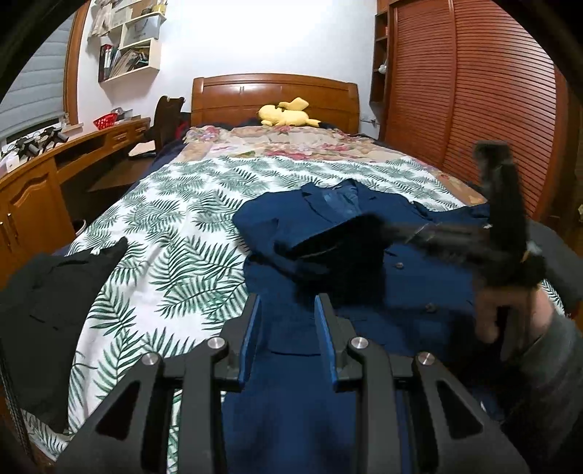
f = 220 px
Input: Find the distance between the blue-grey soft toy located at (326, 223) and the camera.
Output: I can't answer that: there isn't a blue-grey soft toy in the photo.
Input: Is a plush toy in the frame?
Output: Yes.
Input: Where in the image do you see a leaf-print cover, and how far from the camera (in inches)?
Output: (175, 255), 13 inches
